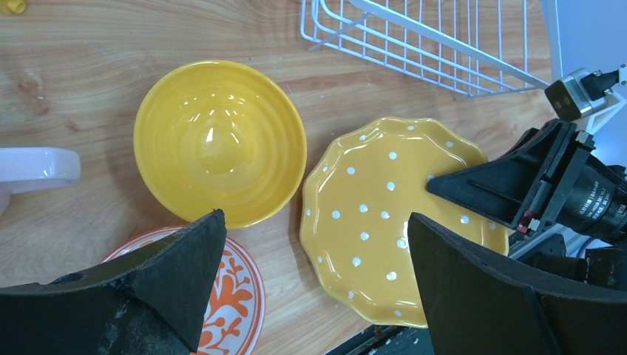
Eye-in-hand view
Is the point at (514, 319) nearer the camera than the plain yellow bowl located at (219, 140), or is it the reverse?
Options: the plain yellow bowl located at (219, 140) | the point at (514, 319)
the point at (514, 319)
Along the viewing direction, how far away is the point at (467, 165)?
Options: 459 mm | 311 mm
311 mm
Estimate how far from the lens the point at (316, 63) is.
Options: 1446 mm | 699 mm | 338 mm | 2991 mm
338 mm
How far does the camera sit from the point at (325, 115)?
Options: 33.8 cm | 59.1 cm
33.8 cm
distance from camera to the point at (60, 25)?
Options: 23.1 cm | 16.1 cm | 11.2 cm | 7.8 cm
23.1 cm
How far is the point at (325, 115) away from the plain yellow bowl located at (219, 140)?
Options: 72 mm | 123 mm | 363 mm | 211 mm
123 mm
